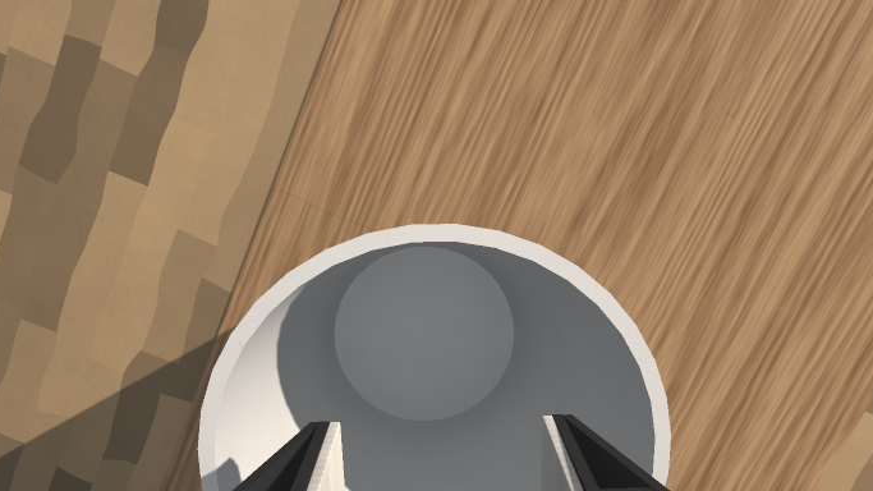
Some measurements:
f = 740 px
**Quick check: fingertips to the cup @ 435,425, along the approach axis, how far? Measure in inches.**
3.8 in.

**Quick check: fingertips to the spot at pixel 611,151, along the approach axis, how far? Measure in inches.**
4.3 in.

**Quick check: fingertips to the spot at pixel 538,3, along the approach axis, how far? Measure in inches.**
4.3 in.

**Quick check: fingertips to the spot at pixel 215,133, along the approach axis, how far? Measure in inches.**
4.1 in.

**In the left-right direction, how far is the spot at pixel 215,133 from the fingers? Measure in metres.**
My estimate is 0.065 m to the left.

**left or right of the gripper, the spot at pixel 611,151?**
Going by the photo, right.

